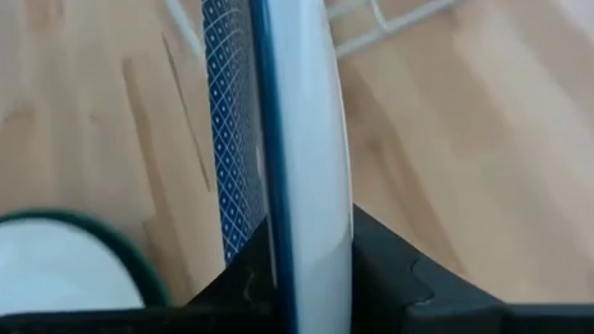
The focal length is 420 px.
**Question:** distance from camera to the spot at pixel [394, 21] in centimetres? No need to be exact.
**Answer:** The range from the camera to the spot at pixel [394, 21] is 34 centimeters.

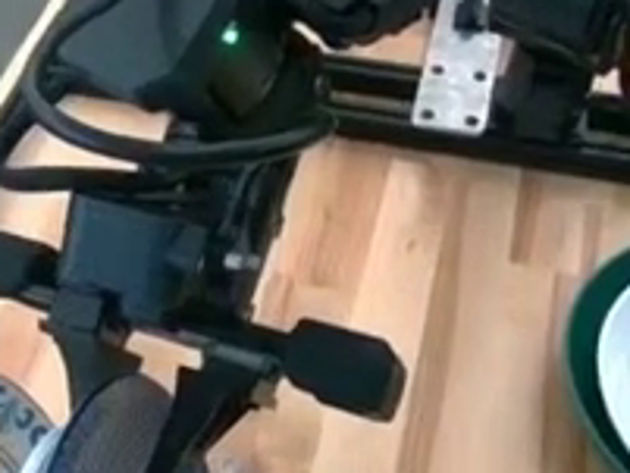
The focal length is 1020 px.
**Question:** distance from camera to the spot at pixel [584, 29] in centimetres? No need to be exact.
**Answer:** The range from the camera to the spot at pixel [584, 29] is 68 centimeters.

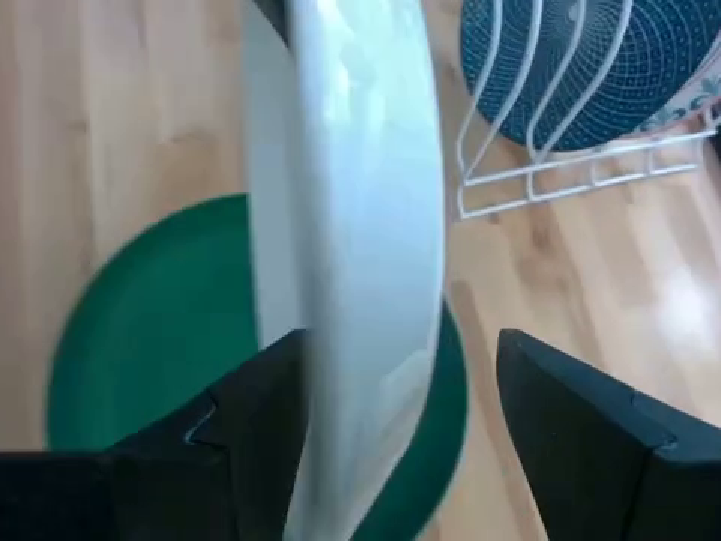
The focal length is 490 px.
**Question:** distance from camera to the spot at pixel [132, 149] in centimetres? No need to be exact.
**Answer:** The range from the camera to the spot at pixel [132, 149] is 36 centimeters.

